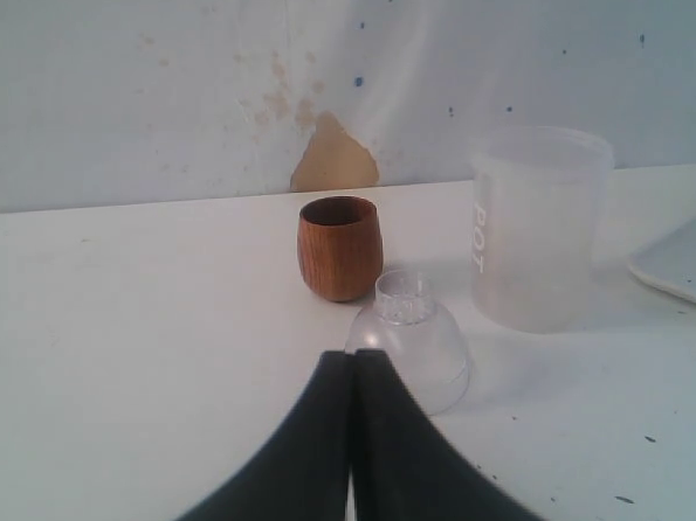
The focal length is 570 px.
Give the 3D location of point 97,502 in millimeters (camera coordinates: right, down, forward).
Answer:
(-142, 138, 338)

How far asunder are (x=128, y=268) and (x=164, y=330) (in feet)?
0.43

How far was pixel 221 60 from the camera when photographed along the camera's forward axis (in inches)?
26.31

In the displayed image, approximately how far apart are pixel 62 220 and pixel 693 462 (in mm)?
679

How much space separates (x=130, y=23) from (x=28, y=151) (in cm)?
20.6

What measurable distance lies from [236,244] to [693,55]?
1.978 feet

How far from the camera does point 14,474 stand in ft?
1.18

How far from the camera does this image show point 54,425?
0.39 metres

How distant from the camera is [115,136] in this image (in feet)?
2.30

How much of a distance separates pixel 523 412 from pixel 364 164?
0.44 metres

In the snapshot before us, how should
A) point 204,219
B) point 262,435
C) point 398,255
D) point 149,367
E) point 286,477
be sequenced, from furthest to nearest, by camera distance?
point 204,219
point 398,255
point 149,367
point 262,435
point 286,477

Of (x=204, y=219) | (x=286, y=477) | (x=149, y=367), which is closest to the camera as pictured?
(x=286, y=477)

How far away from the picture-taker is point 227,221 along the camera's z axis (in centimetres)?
68.1

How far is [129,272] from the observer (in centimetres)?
58.0

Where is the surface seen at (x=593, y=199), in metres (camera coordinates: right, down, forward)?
(0.174, -0.044, 0.411)

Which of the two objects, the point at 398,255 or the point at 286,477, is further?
the point at 398,255

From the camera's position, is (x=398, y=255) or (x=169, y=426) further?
(x=398, y=255)

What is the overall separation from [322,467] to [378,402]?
2.0 cm

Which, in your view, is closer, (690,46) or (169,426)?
(169,426)

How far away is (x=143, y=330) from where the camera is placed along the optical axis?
1.602 feet

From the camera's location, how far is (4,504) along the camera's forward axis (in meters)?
0.34

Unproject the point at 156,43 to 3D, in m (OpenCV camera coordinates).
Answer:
(-0.221, -0.250, 0.652)

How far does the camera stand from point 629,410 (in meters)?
0.38
